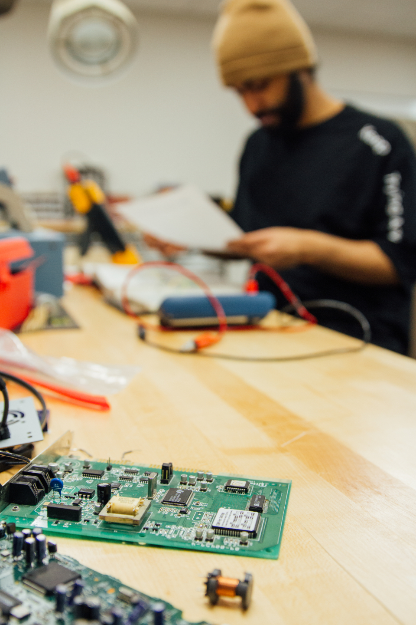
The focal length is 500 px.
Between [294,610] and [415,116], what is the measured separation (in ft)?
19.4

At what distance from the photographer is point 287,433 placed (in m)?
0.54

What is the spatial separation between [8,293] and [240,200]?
1045 millimetres

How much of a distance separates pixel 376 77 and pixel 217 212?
461 centimetres

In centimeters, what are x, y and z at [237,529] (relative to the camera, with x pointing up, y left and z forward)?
(-15, -2, 36)

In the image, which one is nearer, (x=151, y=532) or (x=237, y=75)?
(x=151, y=532)

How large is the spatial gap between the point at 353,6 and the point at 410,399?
177 inches

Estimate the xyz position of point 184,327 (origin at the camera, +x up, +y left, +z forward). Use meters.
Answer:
(-0.03, 0.05, 1.00)

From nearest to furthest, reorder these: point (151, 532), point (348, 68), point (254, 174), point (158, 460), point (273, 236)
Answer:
point (151, 532) < point (158, 460) < point (273, 236) < point (254, 174) < point (348, 68)

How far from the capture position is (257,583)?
31 centimetres

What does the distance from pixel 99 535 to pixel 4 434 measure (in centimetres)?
15

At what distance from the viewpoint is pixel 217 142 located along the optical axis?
474cm

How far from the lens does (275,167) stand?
156 centimetres

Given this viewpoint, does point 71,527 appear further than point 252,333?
No

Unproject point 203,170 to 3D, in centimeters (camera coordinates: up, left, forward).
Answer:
(135, 5, 473)

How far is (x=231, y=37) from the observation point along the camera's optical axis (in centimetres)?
132

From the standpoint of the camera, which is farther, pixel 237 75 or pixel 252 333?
pixel 237 75

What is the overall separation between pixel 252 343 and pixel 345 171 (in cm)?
71

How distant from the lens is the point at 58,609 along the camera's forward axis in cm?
27

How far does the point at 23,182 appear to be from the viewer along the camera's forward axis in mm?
4266

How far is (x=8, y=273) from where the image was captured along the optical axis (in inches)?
33.9

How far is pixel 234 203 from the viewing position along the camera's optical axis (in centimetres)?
178

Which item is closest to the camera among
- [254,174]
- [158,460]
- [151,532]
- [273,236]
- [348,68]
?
[151,532]
